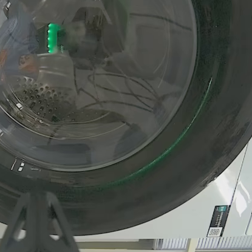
[request] Find the distance between point <123, 161> and the door near <228, 89>.
[reply] The real-world distance between point <123, 161> and the door near <228, 89> is approximately 14.2cm.
[request] What is the direct line distance between point <212, 101> and point <114, 96>?
[reply] The Euclidean distance from point <212, 101> to point <114, 96> measures 11.2cm.
[request] Please tell me the depth of the door near <228, 89> as seen from the camera.
[reply] The z-distance from the camera to the door near <228, 89> is 35.3cm.
[request] Estimate the camera's range to point <117, 168>.
[reply] The range from the camera to point <117, 168> is 39.1cm.
[request] What is the distance between the camera and point <212, 101>?
[reply] The range from the camera to point <212, 101> is 36.2cm.
[request] For this image, determine the depth of point <114, 96>.
[reply] The depth of point <114, 96> is 39.3cm.
[request] Who's closer to the camera, point <126, 219> or point <247, 221>?
[reply] Between point <247, 221> and point <126, 219>, the nearer to the camera turns out to be point <126, 219>.
